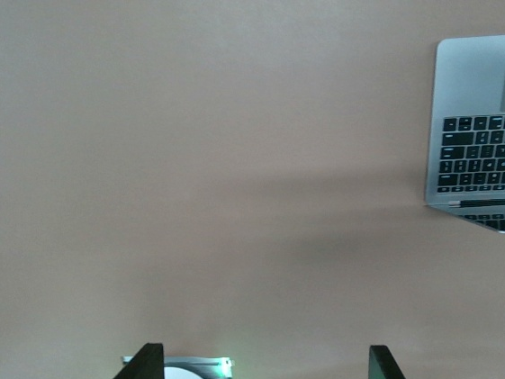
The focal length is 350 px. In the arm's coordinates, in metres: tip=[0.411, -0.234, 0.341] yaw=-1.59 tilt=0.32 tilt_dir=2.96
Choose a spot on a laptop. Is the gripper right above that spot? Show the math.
Laptop: at (501, 161)
Spot straight below the gripper: (294, 166)
Gap right in the picture ≈ 0.276 m
Gap up in the picture ≈ 0.006 m
Picture right, in the arm's axes = (cos(yaw), sin(yaw)) = (cos(-1.59), sin(-1.59)) = (-0.019, -1.000)
Picture up, in the arm's axes = (-sin(yaw), cos(yaw)) = (1.000, -0.019)
Move = gap right × picture right + gap up × picture up = 0.276 × (-0.019, -1.000) + 0.006 × (1.000, -0.019) = (0.001, -0.276) m
New position = tip + move = (0.411, -0.234) + (0.001, -0.276) = (0.412, -0.510) m
Distance to move = √(0.001² + (-0.276)²) = 0.276 m
Lined up (within 0.02 m)? 0.276 ≥ 0.02, so no
